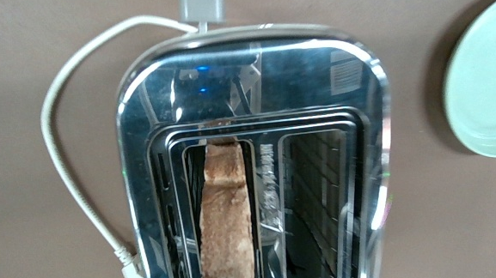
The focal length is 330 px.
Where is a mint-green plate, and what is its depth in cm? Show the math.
Location: (487, 75)
Edge pixels: (486, 10), (486, 155)
Apparent size = 155 − 10 = 145 px
Real size ≈ 17.4 cm
Distance from the camera = focal length × real size / apparent size = 330 × 17.4 / 145 = 39.6 cm
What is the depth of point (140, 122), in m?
0.167
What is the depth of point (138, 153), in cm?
17.2
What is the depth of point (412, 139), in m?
0.410
